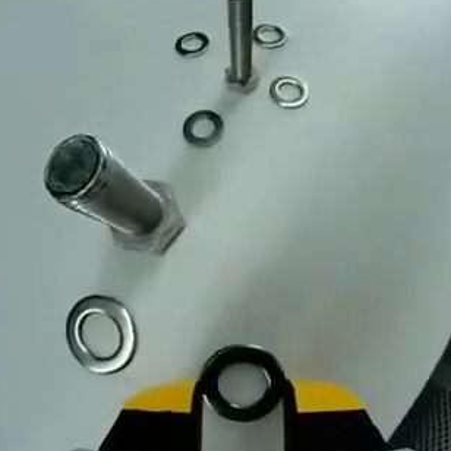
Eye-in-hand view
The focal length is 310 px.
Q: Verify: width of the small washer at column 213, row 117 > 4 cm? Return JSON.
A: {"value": false}
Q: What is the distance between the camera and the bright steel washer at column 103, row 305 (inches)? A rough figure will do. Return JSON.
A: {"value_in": 5}
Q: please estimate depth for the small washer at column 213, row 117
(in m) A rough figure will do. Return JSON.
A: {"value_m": 0.14}
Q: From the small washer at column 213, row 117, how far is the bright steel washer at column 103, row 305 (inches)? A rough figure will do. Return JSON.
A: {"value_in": 4}
